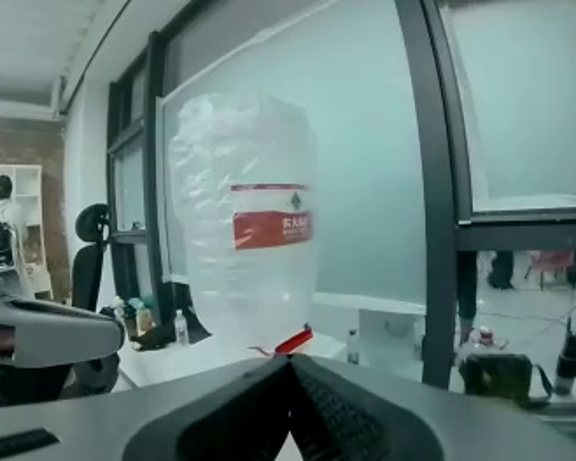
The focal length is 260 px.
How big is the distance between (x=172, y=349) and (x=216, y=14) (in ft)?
6.82

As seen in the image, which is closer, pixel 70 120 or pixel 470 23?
pixel 470 23

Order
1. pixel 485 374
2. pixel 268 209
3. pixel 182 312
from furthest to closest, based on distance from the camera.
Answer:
pixel 182 312 → pixel 485 374 → pixel 268 209

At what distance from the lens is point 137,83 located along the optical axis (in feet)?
6.88

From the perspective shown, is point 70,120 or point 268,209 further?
point 70,120

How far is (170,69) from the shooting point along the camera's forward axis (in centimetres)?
167.3

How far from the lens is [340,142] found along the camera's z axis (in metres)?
0.91

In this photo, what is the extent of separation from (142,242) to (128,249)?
64.3 centimetres

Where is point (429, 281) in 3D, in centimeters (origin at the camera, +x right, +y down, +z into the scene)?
(40.4, 14.6, 69.6)

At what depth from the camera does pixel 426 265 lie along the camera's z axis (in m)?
0.77

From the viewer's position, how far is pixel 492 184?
63.7 cm

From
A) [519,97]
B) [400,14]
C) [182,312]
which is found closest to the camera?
[519,97]

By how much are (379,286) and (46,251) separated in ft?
11.73

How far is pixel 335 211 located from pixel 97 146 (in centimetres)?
246.2

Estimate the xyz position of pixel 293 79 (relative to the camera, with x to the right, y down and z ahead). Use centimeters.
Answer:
(2.1, -63.0, 101.4)

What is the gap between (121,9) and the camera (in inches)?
54.87

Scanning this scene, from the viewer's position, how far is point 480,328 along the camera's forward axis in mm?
796

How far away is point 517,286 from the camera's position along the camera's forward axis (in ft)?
2.28

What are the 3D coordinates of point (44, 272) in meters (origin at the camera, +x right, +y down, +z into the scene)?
(-2.738, 0.485, 2.353)

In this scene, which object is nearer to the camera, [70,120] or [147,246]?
[147,246]

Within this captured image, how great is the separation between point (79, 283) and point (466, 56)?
159.8 cm

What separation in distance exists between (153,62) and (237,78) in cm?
97.1

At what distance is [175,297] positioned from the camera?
1.78 m
